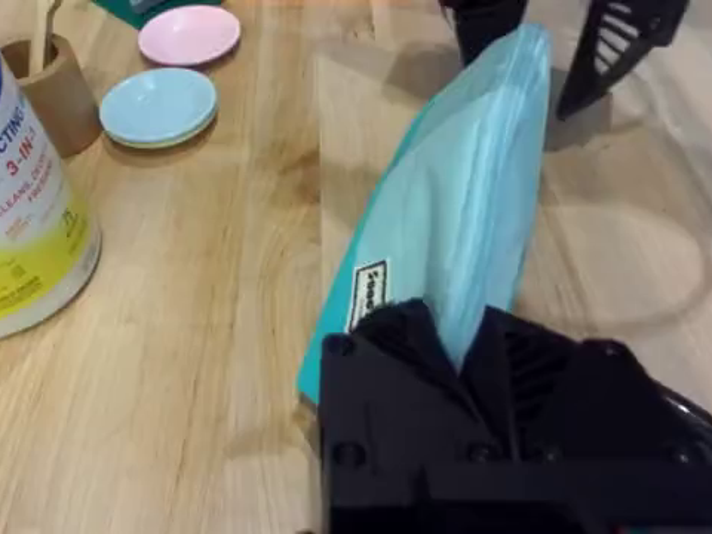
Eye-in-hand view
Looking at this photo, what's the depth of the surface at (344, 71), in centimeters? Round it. 40 centimetres
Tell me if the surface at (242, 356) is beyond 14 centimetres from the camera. Yep
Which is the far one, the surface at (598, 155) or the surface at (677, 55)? The surface at (677, 55)
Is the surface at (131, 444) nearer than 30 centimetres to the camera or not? Yep
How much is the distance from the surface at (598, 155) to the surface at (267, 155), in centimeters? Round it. 21 centimetres
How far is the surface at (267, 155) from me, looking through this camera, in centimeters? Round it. 35 centimetres
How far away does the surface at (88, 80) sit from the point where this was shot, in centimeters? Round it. 40 centimetres
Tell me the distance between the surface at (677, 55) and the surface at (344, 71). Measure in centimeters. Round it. 24 centimetres
